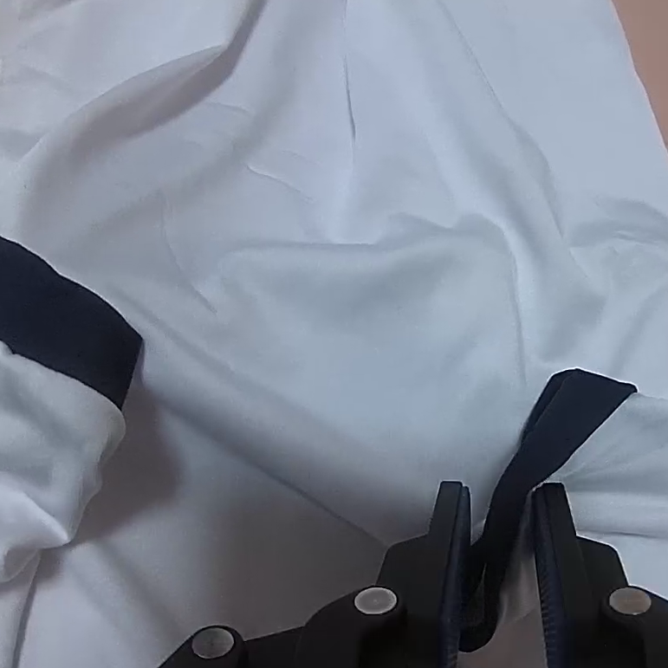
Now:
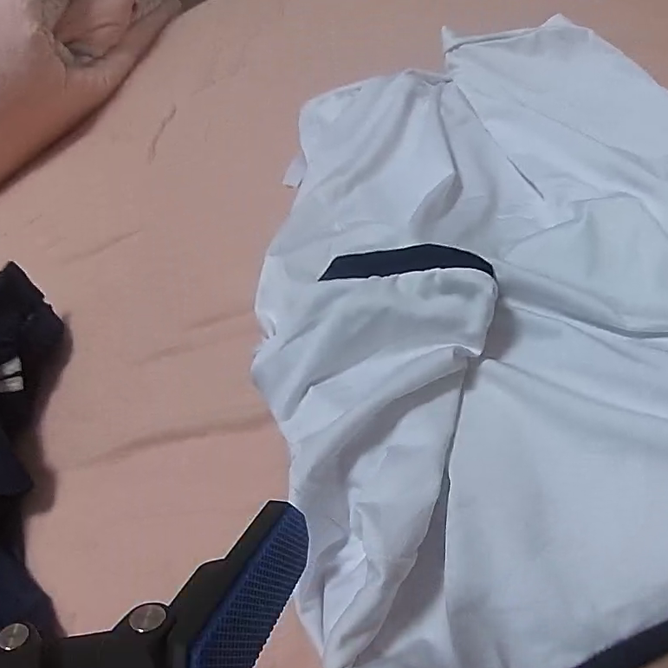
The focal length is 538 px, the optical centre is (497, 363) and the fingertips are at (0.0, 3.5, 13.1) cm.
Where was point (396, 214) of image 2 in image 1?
[93, 79]
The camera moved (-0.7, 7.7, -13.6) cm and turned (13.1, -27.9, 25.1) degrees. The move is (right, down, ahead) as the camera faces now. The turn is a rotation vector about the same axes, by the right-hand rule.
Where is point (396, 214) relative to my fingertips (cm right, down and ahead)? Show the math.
Same point in image 1: (93, 79)
Lens distortion: large, but it mostly cancels out here
With the camera's turn undone = (93, 79) rotated by (-13.1, 27.9, -25.1) degrees = (382, 357)
Parallax in y = 357 − 214 = 143 px
Pixels from centre = 357 − 363 = -6 px
Depth = (focal length × move down − pixels from centre × move ahead) / parallax = (538 × 7.7 − (-6) × (-13.6)) / 143 = (4142.6 − 81.6) / 143 = 4061 / 143 = 28.4 cm
Right of the camera ≈ -5.6 cm
Down from the camera ≈ -8.2 cm
From the fingertips = (right, down, depth) − fingertips = (-5.6, -8.2, 28.4) − (0.0, 3.5, 13.1) = (-5.6, -11.7, 15.3) cm
Between the fingers? no
